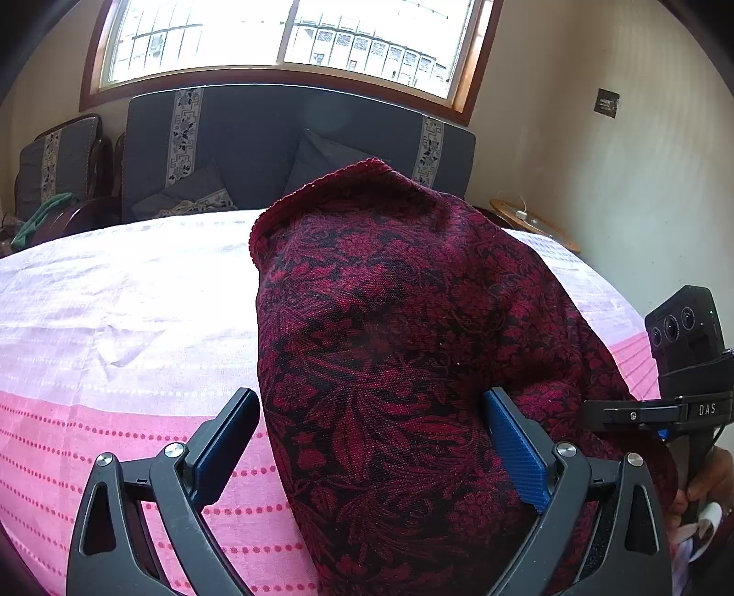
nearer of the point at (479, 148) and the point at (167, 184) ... The point at (167, 184).
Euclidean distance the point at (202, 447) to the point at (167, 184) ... 1.149 m.
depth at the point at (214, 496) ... 0.061 m.
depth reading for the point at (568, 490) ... 0.045 m.
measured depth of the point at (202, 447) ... 0.067 m.
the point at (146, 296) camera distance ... 0.172 m.
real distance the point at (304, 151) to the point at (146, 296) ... 0.898 m.
